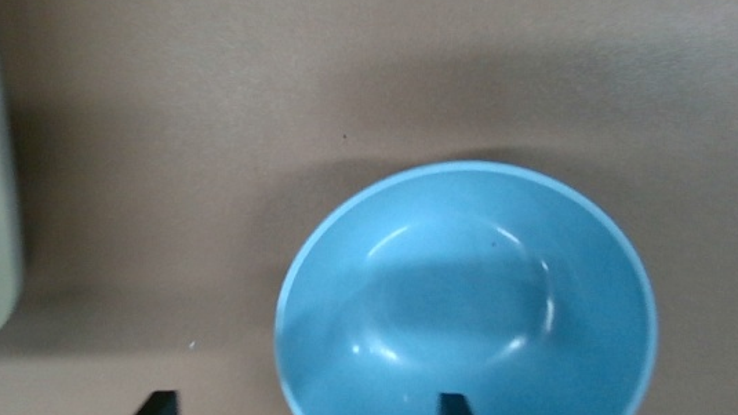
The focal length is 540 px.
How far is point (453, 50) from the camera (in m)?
0.207
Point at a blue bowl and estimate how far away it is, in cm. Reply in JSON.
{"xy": [472, 279], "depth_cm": 22.0}
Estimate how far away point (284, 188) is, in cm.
22.3
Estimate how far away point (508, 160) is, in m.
0.216
